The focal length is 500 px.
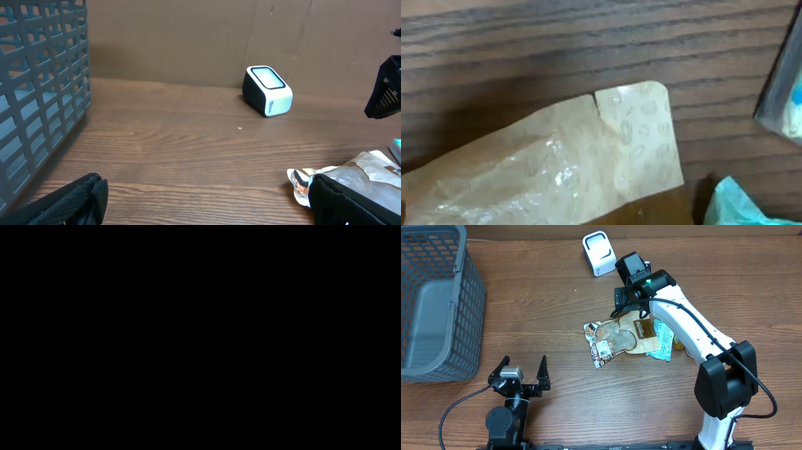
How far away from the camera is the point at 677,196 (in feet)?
0.660

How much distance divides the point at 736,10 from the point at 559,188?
0.111m

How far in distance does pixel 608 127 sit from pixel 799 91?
0.254 ft

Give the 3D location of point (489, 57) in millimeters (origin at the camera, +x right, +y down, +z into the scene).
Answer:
(-48, -23, 211)

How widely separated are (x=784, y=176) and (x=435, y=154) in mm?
153

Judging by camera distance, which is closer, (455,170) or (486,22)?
(455,170)

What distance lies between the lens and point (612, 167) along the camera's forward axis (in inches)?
7.50

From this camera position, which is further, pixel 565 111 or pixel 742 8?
pixel 742 8

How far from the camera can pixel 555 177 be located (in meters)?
0.182

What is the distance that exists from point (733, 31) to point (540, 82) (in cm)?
8.8

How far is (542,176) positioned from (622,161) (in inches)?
1.23

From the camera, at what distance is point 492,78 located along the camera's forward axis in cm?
21.2

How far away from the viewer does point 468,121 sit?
0.212 meters

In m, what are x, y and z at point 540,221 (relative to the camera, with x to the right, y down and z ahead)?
(-0.022, 0.038, 0.181)

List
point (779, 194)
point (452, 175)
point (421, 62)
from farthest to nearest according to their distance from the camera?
1. point (779, 194)
2. point (421, 62)
3. point (452, 175)

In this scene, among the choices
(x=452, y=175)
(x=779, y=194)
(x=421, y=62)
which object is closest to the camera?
(x=452, y=175)

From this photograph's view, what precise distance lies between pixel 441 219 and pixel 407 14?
8.7cm

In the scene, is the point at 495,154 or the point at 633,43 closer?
the point at 495,154

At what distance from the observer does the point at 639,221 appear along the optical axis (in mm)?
195

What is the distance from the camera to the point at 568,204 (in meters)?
0.183

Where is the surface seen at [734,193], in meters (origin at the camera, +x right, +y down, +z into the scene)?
(0.053, 0.032, 0.209)

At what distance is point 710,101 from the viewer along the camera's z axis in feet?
0.734

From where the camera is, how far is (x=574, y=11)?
0.697 feet
